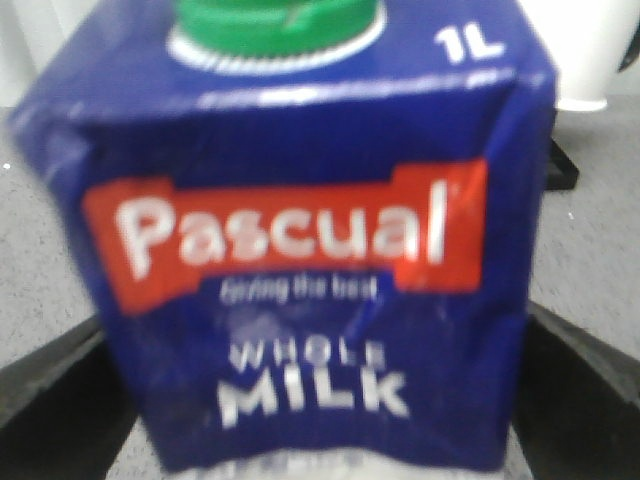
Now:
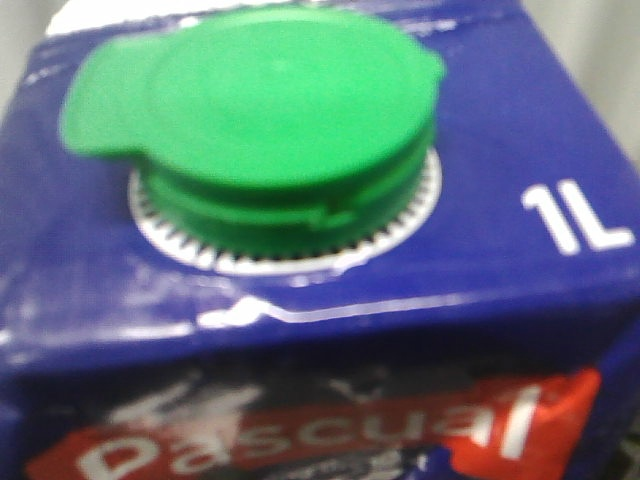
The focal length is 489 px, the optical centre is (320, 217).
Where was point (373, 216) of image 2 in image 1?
moved
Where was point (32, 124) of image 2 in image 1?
out of view
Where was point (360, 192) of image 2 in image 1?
moved
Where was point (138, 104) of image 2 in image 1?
out of view
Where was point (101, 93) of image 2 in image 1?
out of view
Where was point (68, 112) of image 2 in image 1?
out of view
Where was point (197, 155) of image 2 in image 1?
out of view
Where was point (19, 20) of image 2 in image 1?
out of view
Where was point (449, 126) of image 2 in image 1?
out of view
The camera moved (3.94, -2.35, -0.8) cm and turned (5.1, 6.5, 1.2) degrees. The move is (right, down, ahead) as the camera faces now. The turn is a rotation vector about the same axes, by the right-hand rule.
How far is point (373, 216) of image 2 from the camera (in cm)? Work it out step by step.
Same point in image 1: it moved, so can't triangulate
Depth: about 7.7 cm
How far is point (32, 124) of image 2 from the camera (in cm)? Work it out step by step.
Same point in image 1: out of view, so can't triangulate
Depth: about 10.1 cm
